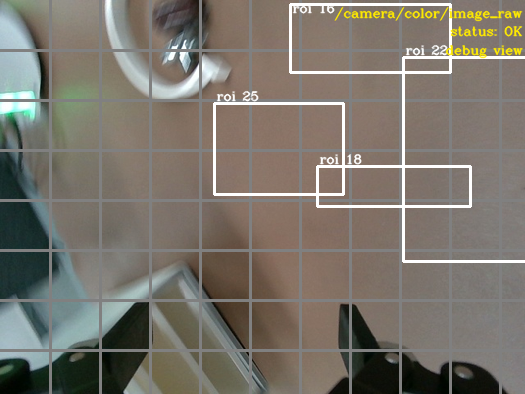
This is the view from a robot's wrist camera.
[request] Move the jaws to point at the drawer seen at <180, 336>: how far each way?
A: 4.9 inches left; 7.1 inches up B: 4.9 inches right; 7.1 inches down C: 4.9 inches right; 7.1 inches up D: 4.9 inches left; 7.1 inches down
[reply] D
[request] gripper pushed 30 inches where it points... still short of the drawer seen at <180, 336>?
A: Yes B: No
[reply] B
